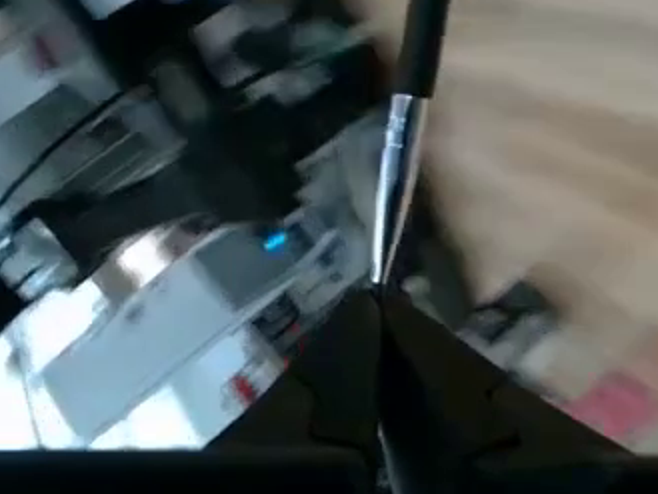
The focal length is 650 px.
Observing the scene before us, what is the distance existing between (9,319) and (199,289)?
2.930 meters

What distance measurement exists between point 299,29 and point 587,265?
261 mm

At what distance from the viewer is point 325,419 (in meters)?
0.066

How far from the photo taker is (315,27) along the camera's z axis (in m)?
0.464

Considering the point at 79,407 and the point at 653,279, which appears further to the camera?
the point at 79,407

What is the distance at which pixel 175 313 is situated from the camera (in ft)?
11.355

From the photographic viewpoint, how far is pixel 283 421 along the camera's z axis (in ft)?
0.214

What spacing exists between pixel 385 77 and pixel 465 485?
438 millimetres

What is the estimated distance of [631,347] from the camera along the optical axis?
461 mm

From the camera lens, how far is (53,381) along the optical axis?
11.337 feet

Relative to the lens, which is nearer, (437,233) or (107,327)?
(437,233)

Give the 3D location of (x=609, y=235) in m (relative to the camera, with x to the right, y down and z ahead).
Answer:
(0.164, -0.007, 0.385)

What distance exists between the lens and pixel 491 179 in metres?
0.459

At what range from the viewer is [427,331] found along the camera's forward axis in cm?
9.0

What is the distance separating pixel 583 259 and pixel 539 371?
25.4 cm

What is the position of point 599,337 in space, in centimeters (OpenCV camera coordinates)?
(19.9, 6.6, 49.0)

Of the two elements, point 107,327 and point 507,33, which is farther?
point 107,327
